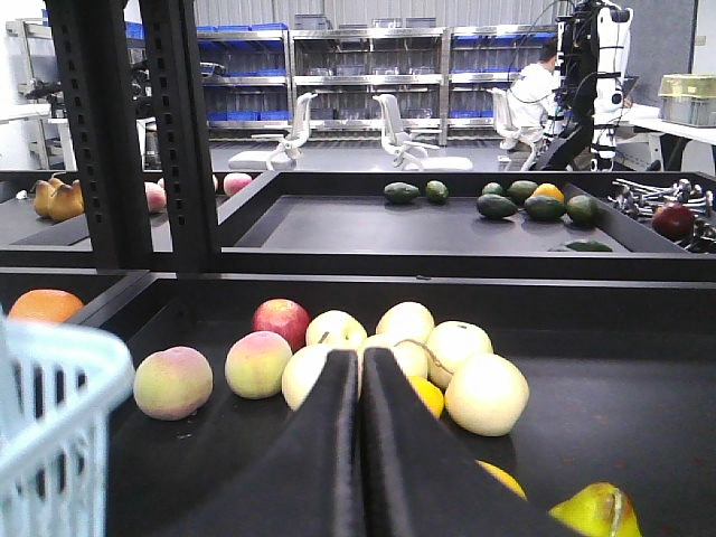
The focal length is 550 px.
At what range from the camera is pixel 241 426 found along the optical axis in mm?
587

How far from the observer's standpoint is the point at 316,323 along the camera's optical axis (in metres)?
0.67

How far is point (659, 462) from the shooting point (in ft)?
1.71

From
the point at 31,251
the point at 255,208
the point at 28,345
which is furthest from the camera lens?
the point at 255,208

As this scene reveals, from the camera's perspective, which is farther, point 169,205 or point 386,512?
point 169,205

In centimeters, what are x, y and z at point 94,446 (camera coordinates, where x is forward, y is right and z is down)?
(28.3, -13.1, 9.9)

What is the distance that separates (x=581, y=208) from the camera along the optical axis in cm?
124.1

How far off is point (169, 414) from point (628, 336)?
597mm

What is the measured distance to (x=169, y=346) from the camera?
75.4cm

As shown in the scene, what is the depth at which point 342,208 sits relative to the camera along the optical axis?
1.43 metres

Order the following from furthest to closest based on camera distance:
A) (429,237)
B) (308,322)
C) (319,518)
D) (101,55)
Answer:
(429,237) > (101,55) > (308,322) > (319,518)

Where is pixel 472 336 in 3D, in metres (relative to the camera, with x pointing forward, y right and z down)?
(0.625, 0.133, 0.096)

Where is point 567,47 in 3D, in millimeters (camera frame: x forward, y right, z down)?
(2311, 886, -850)

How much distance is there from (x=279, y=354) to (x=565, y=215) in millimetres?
941

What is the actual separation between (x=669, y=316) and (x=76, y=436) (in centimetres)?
74.4

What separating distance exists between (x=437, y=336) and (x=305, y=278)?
0.24m

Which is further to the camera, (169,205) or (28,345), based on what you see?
(169,205)

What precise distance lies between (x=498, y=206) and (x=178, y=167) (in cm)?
77.7

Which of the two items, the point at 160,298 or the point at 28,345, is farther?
the point at 160,298

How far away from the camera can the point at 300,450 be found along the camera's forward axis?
78mm

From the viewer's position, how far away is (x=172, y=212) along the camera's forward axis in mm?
814

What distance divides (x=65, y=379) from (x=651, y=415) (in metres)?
0.56

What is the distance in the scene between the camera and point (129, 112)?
839mm
